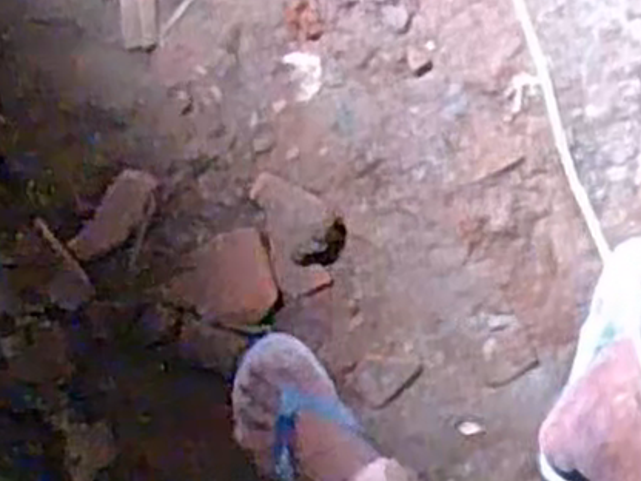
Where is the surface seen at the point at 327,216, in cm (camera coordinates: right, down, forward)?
(0.6, -2.2, 107.1)

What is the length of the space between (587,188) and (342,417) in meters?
0.313

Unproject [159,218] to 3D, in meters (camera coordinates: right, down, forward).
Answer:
(-0.147, -0.020, 1.062)

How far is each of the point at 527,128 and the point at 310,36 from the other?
0.723 ft

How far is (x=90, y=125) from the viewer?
1.043 metres

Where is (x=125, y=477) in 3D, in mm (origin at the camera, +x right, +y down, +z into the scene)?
(-181, 220, 1082)

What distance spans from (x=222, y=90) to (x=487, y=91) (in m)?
0.244

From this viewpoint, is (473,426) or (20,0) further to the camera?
(473,426)

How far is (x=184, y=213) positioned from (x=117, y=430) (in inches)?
8.35

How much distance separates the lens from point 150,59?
1041 millimetres

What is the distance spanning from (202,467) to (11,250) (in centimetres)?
26.8

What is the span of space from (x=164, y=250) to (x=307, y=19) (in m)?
0.248

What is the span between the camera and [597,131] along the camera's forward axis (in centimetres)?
110.9

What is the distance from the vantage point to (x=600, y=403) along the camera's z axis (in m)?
1.040

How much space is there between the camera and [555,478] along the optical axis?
43.04 inches

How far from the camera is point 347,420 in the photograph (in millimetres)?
1073

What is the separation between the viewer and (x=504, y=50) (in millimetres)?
1074

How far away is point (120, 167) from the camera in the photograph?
1.051 metres

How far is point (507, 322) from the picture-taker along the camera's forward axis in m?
1.116
